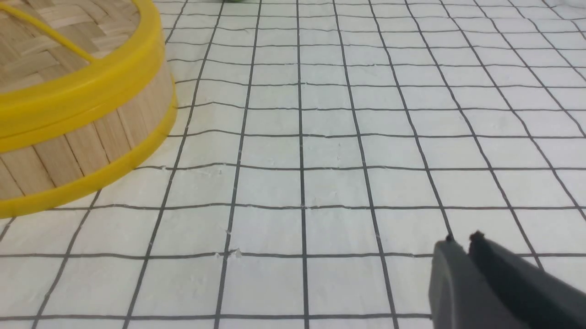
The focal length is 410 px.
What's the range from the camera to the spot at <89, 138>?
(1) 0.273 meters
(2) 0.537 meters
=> 1
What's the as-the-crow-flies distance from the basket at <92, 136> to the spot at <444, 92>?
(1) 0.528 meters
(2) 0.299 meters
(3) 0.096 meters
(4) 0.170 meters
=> 2
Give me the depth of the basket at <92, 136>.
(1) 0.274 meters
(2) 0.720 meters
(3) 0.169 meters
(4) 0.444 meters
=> 1
